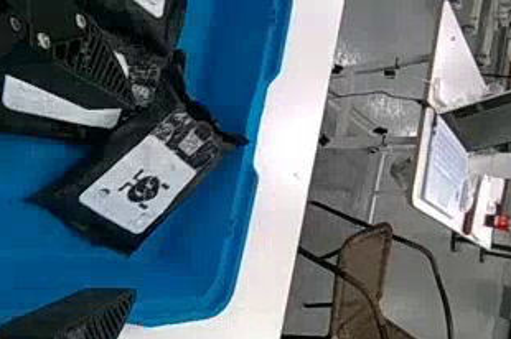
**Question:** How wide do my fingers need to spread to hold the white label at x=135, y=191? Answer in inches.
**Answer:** About 2.5 in across.

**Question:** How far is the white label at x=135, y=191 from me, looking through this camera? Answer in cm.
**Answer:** Depth: 25.0 cm.

